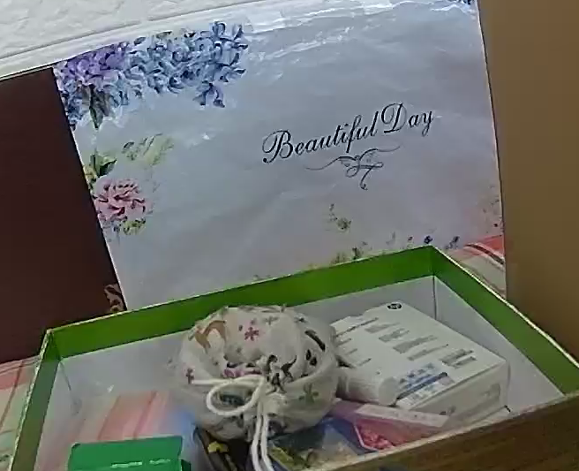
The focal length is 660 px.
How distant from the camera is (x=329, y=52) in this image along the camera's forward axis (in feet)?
1.897

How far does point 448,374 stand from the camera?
359 millimetres

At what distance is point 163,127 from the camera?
55.2cm

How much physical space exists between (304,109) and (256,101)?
45 mm

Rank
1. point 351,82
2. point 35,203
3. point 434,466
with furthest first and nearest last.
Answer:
point 351,82 → point 35,203 → point 434,466

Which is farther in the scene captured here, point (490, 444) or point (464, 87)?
point (464, 87)

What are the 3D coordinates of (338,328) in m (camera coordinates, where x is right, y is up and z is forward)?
(0.033, -0.060, 0.430)

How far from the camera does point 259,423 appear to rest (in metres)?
0.276

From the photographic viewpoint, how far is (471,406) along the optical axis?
355mm

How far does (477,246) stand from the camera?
618 mm

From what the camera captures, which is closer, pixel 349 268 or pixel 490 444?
pixel 490 444

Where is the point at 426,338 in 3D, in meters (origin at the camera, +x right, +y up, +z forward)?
(0.087, -0.062, 0.402)

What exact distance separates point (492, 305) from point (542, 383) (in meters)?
0.065

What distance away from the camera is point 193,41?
547 mm

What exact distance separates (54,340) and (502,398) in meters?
0.290

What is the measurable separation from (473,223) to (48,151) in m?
0.414

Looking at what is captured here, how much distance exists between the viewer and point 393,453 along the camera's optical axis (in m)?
0.249

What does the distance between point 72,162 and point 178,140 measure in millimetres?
93

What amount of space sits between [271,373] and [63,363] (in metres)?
0.189

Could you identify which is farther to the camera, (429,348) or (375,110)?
(375,110)

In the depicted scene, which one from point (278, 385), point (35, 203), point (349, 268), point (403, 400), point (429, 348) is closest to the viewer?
point (278, 385)

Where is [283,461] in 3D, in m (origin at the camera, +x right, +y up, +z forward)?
(-0.001, -0.104, 0.293)

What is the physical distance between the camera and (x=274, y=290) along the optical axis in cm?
44.3
